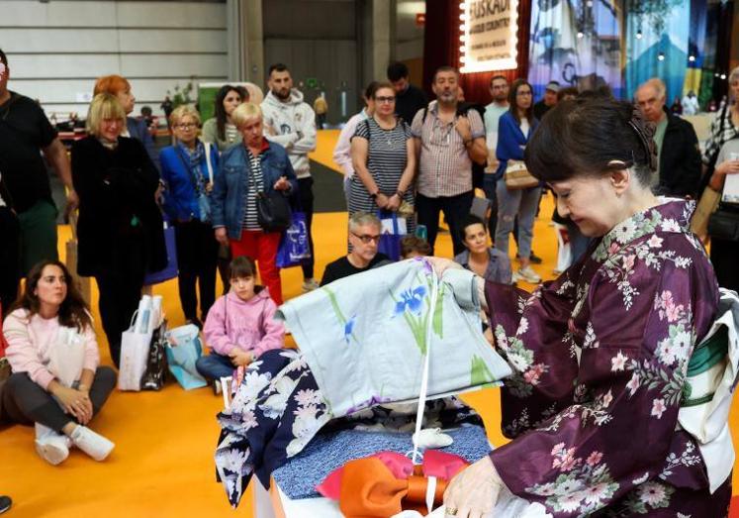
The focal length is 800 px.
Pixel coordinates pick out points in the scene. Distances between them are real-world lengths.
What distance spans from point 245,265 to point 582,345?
272 centimetres

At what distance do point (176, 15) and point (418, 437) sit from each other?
59.4ft

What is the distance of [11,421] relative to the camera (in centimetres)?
356

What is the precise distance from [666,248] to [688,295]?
0.27ft

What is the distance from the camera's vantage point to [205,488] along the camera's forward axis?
2.92m

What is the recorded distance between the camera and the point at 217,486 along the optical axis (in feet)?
9.65

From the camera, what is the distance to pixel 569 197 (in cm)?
127

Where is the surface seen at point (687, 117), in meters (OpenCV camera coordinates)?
(4.06, -1.81, 10.23)

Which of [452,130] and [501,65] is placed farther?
[501,65]

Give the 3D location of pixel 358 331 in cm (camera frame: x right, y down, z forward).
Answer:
(-2, 14, 152)

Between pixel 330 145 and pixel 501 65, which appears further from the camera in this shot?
pixel 330 145

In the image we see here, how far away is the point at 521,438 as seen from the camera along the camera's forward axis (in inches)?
47.4

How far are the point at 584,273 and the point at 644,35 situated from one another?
1073 cm

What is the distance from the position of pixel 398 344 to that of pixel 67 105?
17.9m

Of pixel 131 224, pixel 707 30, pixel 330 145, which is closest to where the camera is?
pixel 131 224

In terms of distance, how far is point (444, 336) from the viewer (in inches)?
60.6

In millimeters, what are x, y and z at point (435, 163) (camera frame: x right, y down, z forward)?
(402, -576, 4852)

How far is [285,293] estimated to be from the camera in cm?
548

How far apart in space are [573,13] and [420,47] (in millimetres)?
8282

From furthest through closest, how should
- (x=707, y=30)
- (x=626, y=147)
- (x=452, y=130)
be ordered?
1. (x=707, y=30)
2. (x=452, y=130)
3. (x=626, y=147)

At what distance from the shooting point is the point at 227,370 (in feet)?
12.6

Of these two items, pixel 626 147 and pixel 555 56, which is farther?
pixel 555 56

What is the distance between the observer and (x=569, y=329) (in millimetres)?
1426
